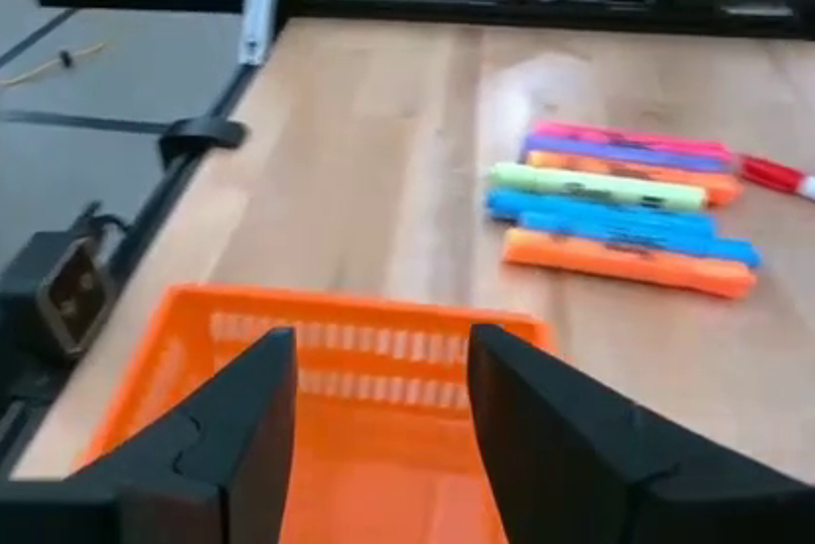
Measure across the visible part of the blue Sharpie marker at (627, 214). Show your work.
True size ≈ 12.2 cm
Edge pixels: (485, 203), (714, 221)
Apparent size = √((714 - 485)² + (221 - 203)²) = 230 px
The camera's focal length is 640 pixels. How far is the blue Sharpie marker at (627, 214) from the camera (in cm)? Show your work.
Depth = focal length × true size / apparent size = 640 × 12.2 / 230 = 33.9 cm
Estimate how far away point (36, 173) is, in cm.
194.7
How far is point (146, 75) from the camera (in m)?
2.42
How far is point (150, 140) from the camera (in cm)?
205.4
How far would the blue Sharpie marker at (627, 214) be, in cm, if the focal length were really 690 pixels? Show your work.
Depth = focal length × true size / apparent size = 690 × 12.2 / 230 = 36.6 cm
